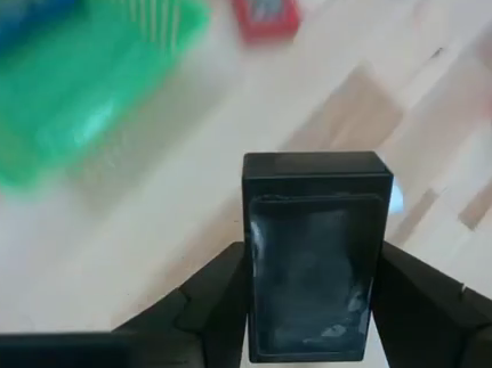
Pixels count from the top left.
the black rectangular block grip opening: 32 millimeters.
